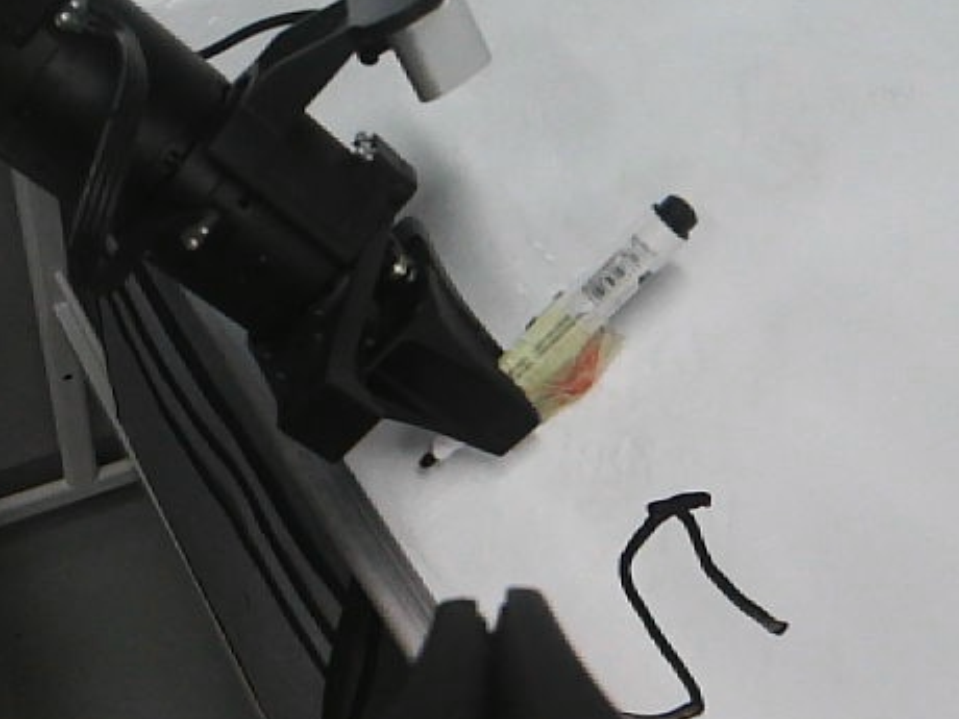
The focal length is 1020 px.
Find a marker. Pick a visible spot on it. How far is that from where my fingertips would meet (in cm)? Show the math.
Where the fingertips would meet: pixel (506, 671), depth ≈ 11.7 cm
Marker: pixel (559, 355), depth ≈ 34.1 cm
Ahead = object depth - fingertip depth = 34.1 - 11.7 = 22.4 cm
Right of the fingertips ≈ 1.9 cm
Down from the fingertips ≈ -4.5 cm
Total distance = √(ahead² + right² + down²) = √(22.4² + 1.9² + (-4.5)²) = 22.9 cm
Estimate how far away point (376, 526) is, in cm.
38.1
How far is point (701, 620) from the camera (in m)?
0.315
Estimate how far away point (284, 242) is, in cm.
28.4
